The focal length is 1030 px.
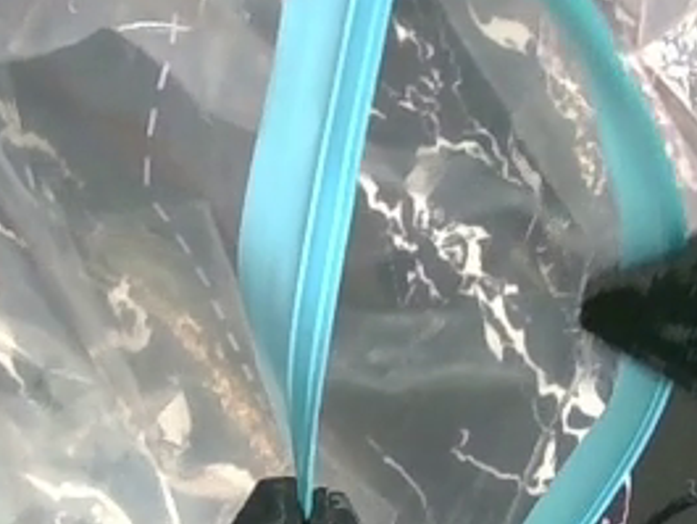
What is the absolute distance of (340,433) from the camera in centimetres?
35.3

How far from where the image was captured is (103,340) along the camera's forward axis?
0.310m

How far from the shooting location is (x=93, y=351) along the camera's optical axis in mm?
308

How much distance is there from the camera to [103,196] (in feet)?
1.046

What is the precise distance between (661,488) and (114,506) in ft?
0.816

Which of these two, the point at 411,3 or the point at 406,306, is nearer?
the point at 406,306

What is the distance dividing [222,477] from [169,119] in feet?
0.382

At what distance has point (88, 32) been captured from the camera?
1.070 ft

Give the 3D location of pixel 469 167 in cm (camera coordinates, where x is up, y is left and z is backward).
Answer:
(3.6, -4.7, -40.6)

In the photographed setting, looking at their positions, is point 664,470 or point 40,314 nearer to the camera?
point 40,314

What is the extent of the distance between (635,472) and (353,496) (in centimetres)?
14.5

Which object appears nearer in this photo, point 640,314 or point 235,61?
point 640,314

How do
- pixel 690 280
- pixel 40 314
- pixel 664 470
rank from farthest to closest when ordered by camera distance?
pixel 664 470
pixel 40 314
pixel 690 280

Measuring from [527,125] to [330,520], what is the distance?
1.064 ft

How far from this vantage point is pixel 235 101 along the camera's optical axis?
35.2 cm

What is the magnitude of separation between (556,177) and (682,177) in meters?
0.079

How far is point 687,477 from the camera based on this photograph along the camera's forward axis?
0.450m

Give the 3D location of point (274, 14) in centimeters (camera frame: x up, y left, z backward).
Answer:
(8.5, 2.6, -36.6)

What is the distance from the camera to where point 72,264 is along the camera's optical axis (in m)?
0.309

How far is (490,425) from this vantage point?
1.282ft

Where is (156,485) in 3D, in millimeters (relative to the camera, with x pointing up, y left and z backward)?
(-69, 59, -311)

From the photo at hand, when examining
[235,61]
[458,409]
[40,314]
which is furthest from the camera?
[458,409]

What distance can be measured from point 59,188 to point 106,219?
1.7 cm
